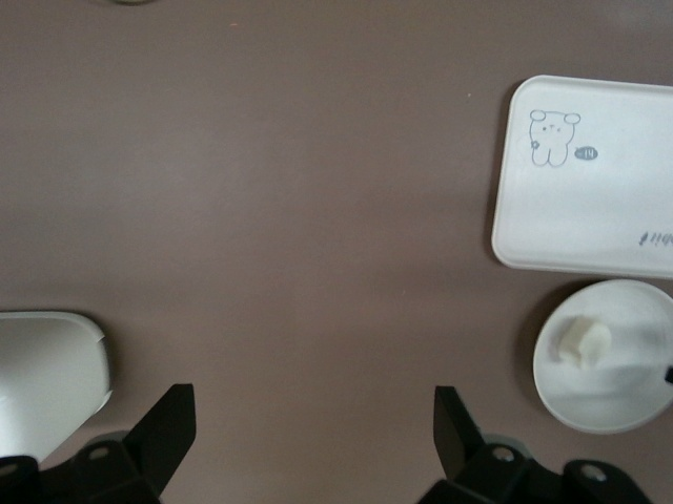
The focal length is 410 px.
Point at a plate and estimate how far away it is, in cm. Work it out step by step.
Position in the image: (609, 358)
Opposite edges: (602, 282), (602, 434)
Span in the image = 434 - 282 = 152 px
Actual span ~ 20.2 cm
Depth = focal length * actual span / span in the image = 410 * 20.2 / 152 = 54.5 cm
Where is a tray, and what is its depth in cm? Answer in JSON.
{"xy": [589, 179], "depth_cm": 48.4}
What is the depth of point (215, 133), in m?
0.47
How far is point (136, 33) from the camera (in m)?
0.45
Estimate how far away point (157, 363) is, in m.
0.52
